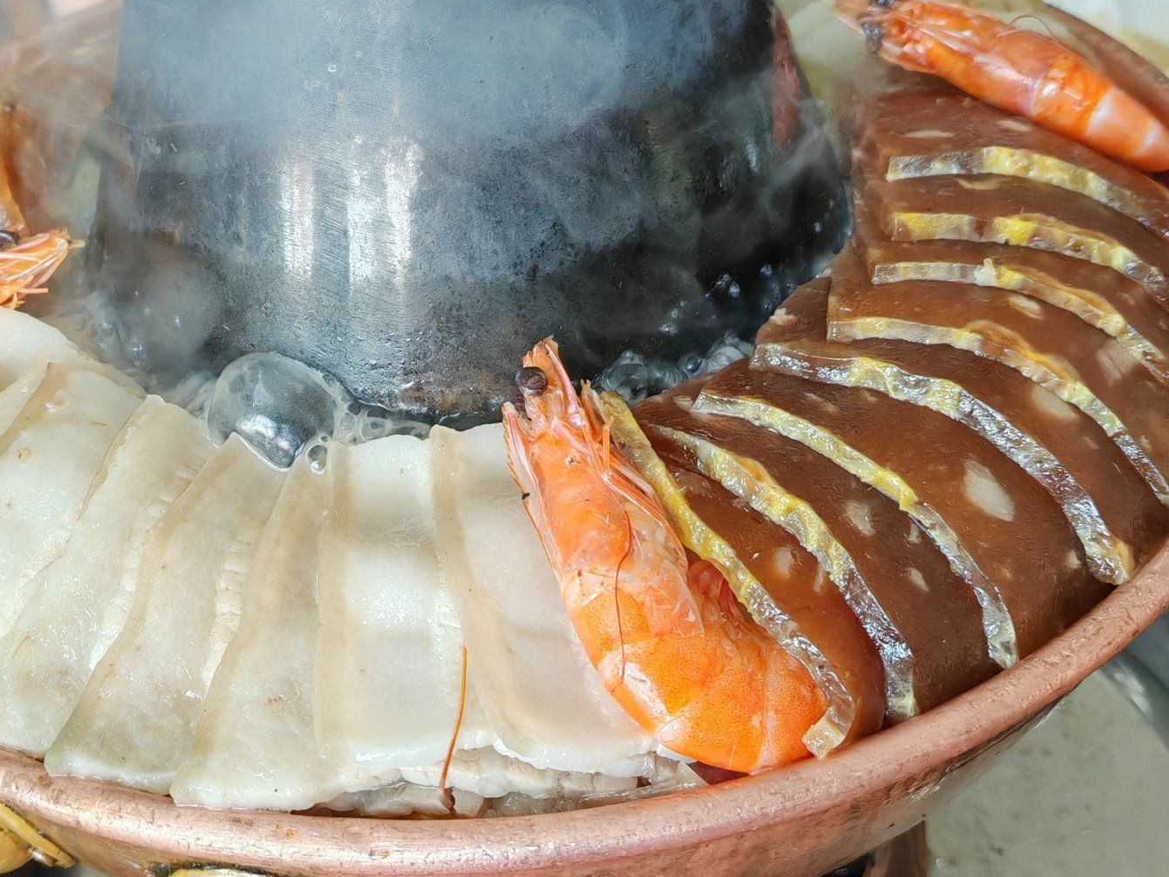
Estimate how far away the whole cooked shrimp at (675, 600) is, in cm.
32.1
